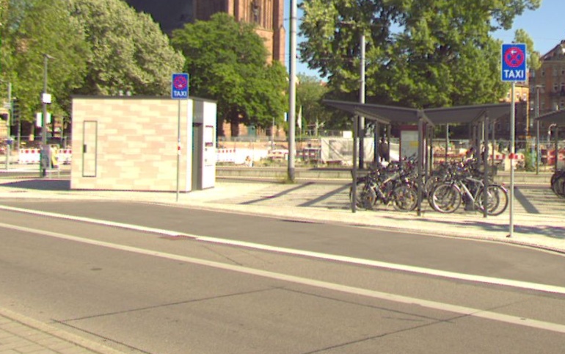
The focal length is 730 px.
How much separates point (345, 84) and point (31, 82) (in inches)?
1059

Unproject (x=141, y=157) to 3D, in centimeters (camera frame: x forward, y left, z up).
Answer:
(2286, 421, 60)

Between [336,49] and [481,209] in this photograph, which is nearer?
[481,209]

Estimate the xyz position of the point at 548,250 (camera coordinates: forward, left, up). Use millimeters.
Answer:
(10567, -3937, -1075)

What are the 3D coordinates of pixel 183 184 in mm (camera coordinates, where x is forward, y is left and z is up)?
(22601, 2915, -200)

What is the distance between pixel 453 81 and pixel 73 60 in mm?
34028

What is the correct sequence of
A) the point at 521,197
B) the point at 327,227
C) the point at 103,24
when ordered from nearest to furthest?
the point at 327,227 → the point at 521,197 → the point at 103,24

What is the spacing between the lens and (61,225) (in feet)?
48.7

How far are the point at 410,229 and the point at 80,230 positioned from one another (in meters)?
5.99

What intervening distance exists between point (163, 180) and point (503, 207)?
1015 cm

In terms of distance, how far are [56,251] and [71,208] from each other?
772 centimetres

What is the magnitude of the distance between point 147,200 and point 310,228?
7762 millimetres

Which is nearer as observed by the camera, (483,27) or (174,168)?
(174,168)

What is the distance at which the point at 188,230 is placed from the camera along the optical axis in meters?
13.9

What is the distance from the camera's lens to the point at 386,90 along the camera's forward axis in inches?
2264

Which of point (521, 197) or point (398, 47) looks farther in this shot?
point (398, 47)

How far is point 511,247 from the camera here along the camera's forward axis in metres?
10.9

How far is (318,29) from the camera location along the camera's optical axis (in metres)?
60.0

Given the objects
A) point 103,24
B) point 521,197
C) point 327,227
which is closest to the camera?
point 327,227

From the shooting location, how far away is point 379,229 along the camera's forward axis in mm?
13401

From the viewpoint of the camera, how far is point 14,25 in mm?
64558

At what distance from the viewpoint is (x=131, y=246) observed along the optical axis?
11595 millimetres

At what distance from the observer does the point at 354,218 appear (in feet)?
52.0
